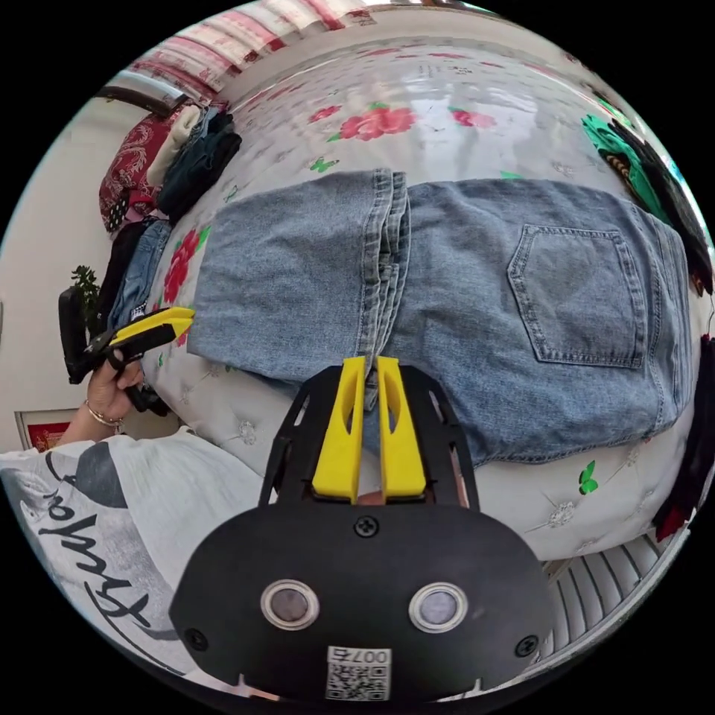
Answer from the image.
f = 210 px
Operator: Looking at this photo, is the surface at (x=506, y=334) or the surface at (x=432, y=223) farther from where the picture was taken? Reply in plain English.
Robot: Depth comparison of the surface at (x=506, y=334) and the surface at (x=432, y=223): the farther is the surface at (x=432, y=223).
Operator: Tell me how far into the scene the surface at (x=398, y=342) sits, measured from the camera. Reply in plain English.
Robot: The camera is separated from the surface at (x=398, y=342) by 194 mm.
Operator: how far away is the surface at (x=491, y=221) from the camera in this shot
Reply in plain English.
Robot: From where the picture was taken, the surface at (x=491, y=221) is about 157 mm away.
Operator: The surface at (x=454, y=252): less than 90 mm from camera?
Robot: no
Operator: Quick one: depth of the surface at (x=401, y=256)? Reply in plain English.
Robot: The surface at (x=401, y=256) has a depth from the camera of 188 mm.
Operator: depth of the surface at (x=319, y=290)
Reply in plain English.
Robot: The depth of the surface at (x=319, y=290) is 200 mm.
